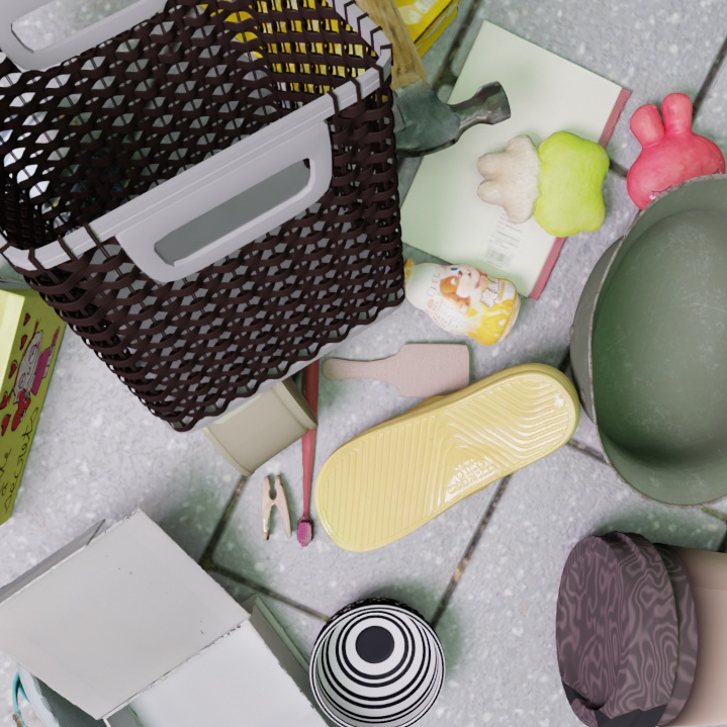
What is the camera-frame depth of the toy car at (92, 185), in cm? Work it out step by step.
Edge pixels: (47, 192), (135, 151)
True size across the line of sight ≈ 8.4 cm
Size in pixels = √((135 − 47)² + (192 − 151)²) = 97 px
Focal length ≈ 930 px
Depth = focal length × true size / size in pixels = 930 × 8.4 / 97 = 80.5 cm
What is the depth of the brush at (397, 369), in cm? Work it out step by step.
Edge pixels: (322, 370), (470, 370)
True size across the line of sight ≈ 13.7 cm
Size in pixels = 470 − 322 = 148 px
Depth = focal length × true size / size in pixels = 930 × 13.7 / 148 = 86.1 cm
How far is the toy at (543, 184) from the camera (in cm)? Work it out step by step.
Edge pixels: (476, 165), (608, 165)
True size across the line of sight ≈ 11.6 cm
Size in pixels = 608 − 476 = 132 px
Depth = focal length × true size / size in pixels = 930 × 11.6 / 132 = 81.7 cm
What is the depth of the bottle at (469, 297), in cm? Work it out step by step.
Edge pixels: (405, 274), (517, 317)
True size across the line of sight ≈ 10.7 cm
Size in pixels = √((517 − 405)² + (317 − 274)²) = 120 px
Depth = focal length × true size / size in pixels = 930 × 10.7 / 120 = 82.9 cm
